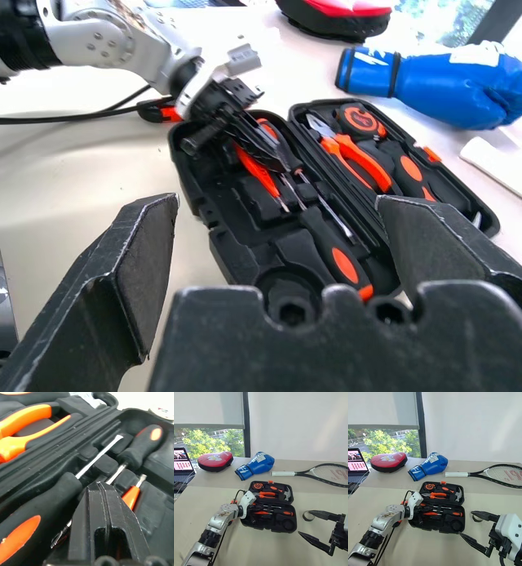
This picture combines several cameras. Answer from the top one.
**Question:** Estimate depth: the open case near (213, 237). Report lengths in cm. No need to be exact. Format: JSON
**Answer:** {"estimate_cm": 24}

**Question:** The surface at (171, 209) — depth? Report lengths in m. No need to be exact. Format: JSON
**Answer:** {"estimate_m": 0.09}

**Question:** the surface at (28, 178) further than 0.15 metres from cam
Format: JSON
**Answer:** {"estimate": true}

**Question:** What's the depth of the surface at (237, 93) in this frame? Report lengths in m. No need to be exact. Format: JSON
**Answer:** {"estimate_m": 0.29}

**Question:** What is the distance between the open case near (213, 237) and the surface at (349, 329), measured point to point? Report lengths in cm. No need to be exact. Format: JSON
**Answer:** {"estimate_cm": 20}

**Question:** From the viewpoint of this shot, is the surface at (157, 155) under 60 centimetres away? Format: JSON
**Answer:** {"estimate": true}

